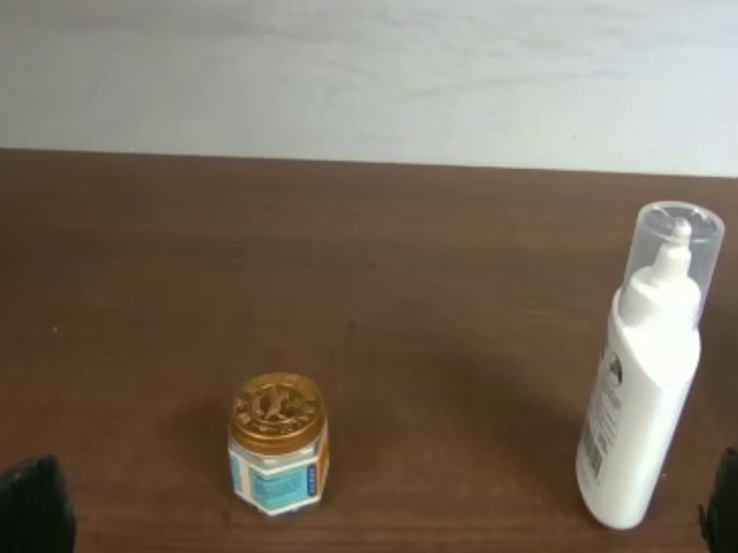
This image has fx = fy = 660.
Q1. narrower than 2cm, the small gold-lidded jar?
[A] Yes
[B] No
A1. B

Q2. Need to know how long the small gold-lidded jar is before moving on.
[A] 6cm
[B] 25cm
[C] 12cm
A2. A

